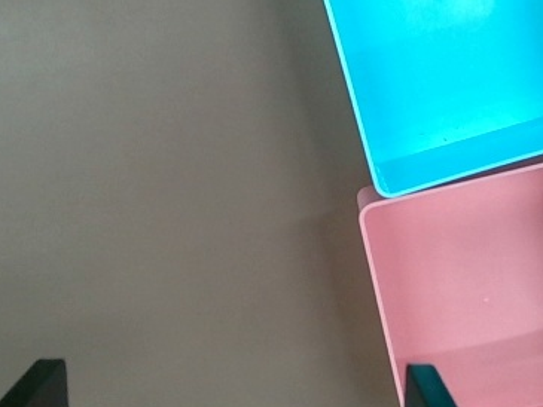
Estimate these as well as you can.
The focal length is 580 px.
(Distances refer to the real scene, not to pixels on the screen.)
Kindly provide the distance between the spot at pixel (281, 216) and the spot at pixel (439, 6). 26.6 centimetres.
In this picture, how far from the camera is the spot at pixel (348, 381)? 65.7 centimetres.
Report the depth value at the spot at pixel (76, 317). 64.6 centimetres.
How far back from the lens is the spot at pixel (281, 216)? 61.3 centimetres.
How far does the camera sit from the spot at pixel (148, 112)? 58.9 centimetres.
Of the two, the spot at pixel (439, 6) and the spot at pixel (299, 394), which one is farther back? The spot at pixel (299, 394).
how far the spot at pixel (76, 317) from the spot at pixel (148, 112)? 24.4 centimetres.
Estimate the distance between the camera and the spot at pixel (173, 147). 59.8 centimetres.
